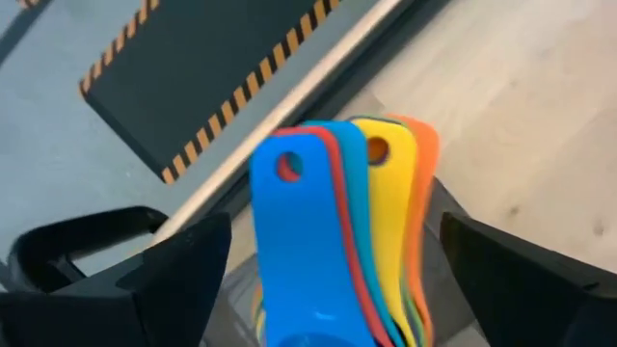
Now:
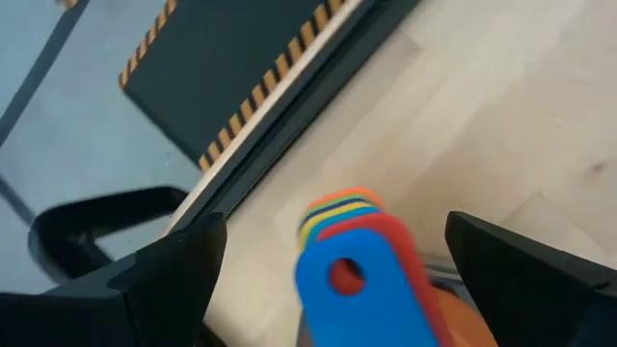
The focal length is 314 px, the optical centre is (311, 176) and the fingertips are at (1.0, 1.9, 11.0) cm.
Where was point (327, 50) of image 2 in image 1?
[314, 94]
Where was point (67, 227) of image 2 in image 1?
[45, 252]
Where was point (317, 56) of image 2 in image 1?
[306, 99]
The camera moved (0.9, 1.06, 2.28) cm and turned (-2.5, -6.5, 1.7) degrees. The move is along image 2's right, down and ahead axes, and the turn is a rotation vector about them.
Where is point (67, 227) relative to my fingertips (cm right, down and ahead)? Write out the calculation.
Match in image 1: (45, 252)
Lens distortion: small
With the camera's turn undone = (45, 252) rotated by (2.5, 6.5, -1.7) degrees = (105, 239)
Parallax in x = 105 − 67 = 38 px
Pixels from centre = 105 − 311 = -206 px
Depth = (focal length × move right − pixels from centre × move ahead) / parallax = (314 × 0.9 − (-206) × 2.28) / 38 = (282.6 − (-469.68)) / 38 = 752.28 / 38 = 19.8 cm
Right of the camera ≈ -15.6 cm
Down from the camera ≈ 3.3 cm
From the fingertips = (right, down, depth) − fingertips = (-15.6, 3.3, 19.8) − (1.0, 1.9, 11.0) = (-16.6, 1.4, 8.8) cm
Between the fingers? no
